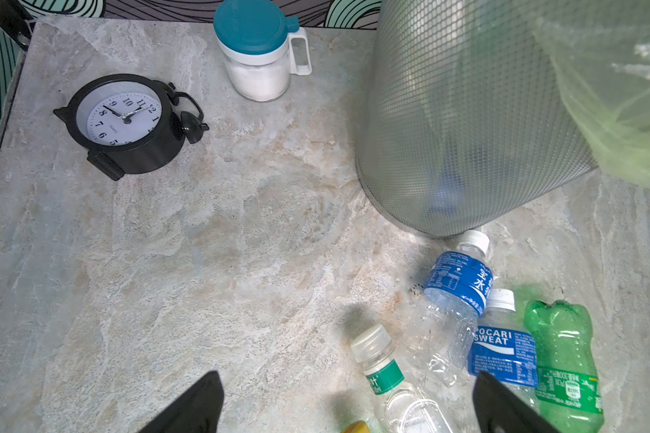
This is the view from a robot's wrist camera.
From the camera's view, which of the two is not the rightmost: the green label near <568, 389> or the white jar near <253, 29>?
the white jar
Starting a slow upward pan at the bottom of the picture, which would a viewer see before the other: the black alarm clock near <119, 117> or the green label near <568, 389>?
the green label
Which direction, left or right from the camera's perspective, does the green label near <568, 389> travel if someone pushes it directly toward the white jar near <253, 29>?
left
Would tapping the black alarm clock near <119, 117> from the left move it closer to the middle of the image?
yes
